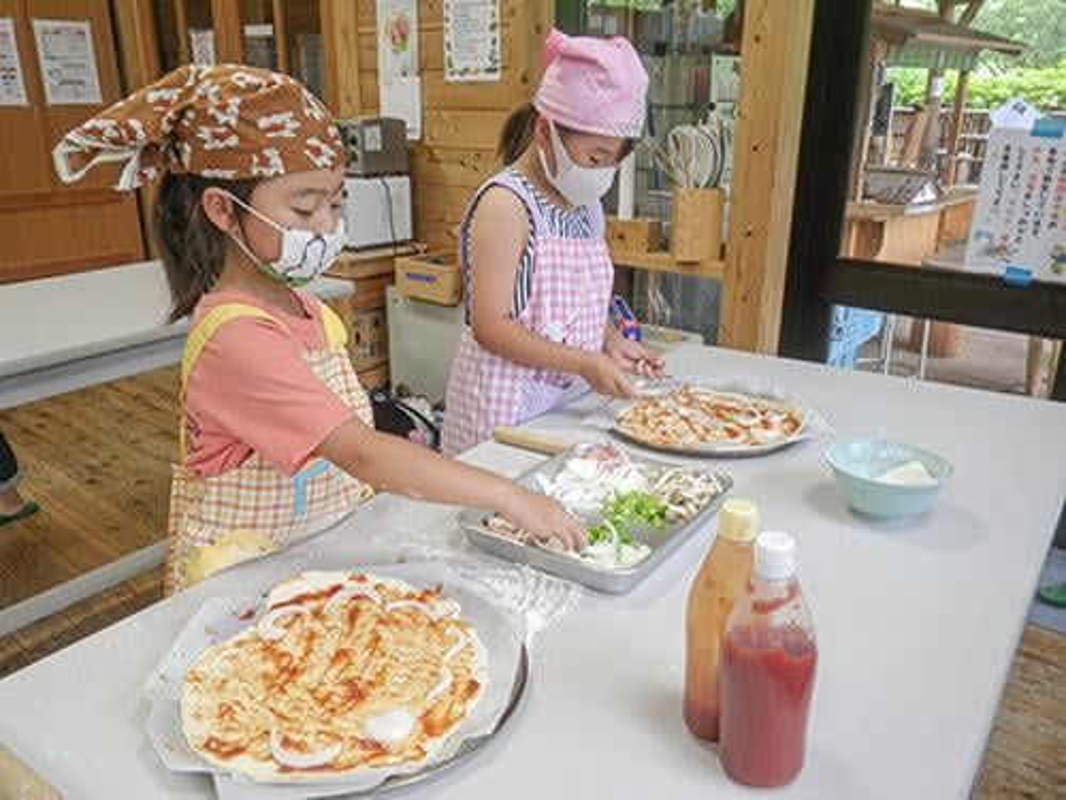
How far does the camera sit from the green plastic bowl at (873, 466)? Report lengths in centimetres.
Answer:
157.8 centimetres
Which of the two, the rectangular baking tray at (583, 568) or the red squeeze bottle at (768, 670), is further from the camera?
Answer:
The rectangular baking tray
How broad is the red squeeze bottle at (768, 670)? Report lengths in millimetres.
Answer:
75 millimetres
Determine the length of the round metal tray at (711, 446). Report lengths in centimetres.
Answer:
24.5 centimetres
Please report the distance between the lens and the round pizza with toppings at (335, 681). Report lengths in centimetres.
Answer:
120.9 centimetres
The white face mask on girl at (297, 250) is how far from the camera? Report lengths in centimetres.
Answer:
152.0 centimetres
